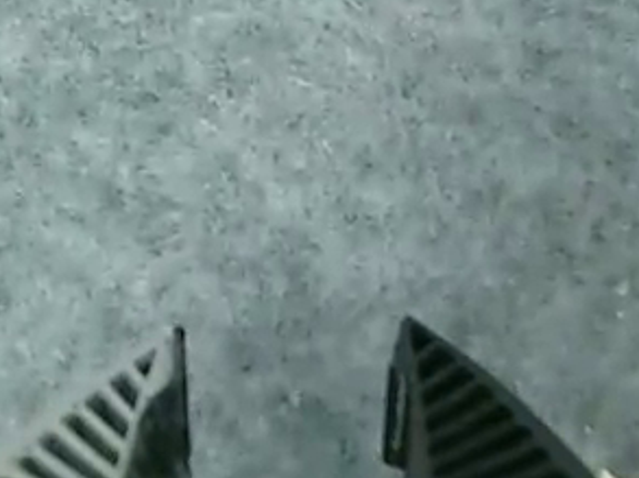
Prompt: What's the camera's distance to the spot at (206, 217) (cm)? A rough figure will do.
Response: Depth: 16 centimeters.

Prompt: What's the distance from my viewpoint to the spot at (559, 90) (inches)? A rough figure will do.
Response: It's roughly 7 inches from the lens.

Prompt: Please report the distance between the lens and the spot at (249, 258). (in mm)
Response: Maybe 164 millimeters.

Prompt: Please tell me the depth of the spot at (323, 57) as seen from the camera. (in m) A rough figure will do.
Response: The spot at (323, 57) sits about 0.17 meters away.

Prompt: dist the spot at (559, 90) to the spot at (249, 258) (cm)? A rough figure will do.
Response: Around 6 centimeters.

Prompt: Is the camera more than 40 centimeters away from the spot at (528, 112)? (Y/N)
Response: N

